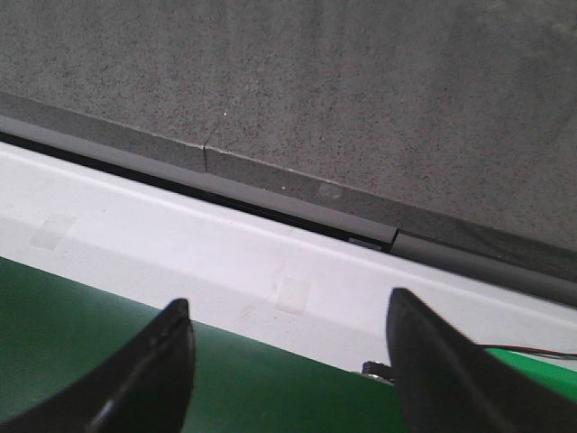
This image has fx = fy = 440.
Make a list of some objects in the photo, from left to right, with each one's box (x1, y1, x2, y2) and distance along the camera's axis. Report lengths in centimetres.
- green plastic object: [0, 258, 407, 433], 35.5 cm
- green plastic object: [489, 349, 577, 402], 39.4 cm

